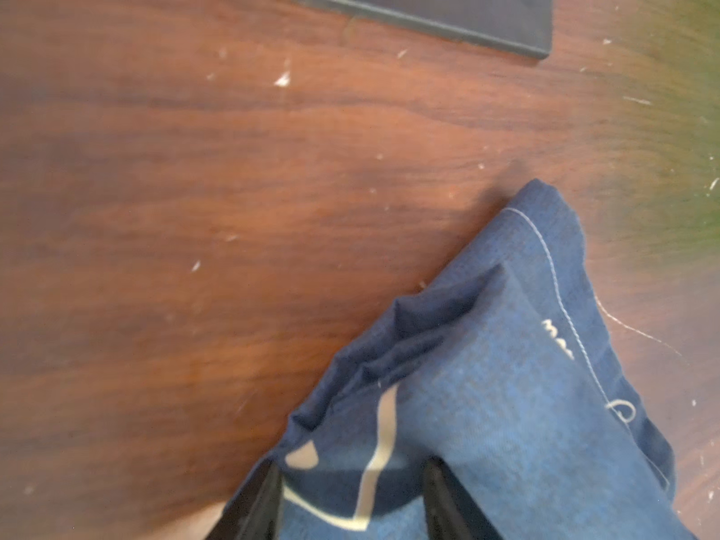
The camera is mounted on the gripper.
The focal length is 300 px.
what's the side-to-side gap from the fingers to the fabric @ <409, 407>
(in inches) right 0.6 in
